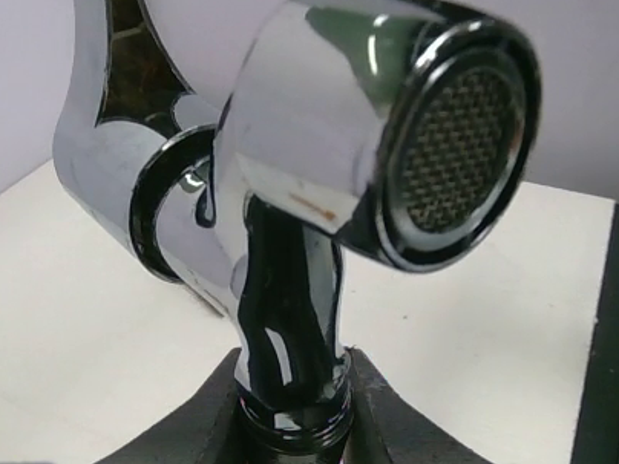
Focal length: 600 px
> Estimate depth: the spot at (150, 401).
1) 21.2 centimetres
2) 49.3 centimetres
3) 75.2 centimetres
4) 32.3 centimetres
2
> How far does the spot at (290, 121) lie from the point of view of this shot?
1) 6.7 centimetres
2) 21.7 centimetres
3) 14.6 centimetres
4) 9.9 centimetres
1
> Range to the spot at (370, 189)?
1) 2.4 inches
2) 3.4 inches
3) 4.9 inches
1
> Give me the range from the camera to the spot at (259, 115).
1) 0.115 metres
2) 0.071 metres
2
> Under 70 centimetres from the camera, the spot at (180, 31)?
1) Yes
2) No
2
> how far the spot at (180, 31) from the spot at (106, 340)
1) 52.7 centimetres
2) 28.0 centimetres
1
